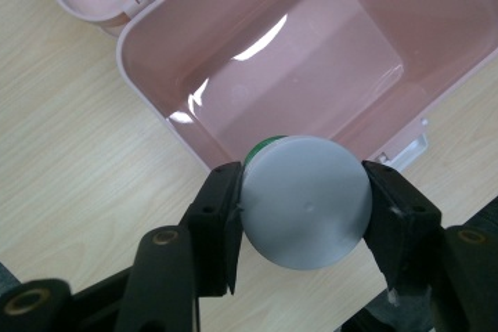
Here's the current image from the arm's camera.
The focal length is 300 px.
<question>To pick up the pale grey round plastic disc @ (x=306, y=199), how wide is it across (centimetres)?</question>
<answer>4.0 cm</answer>
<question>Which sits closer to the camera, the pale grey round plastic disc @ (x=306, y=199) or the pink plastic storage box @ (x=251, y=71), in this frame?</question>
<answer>the pale grey round plastic disc</answer>
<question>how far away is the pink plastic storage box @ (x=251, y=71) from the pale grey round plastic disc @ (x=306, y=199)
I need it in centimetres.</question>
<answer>23.9 cm</answer>
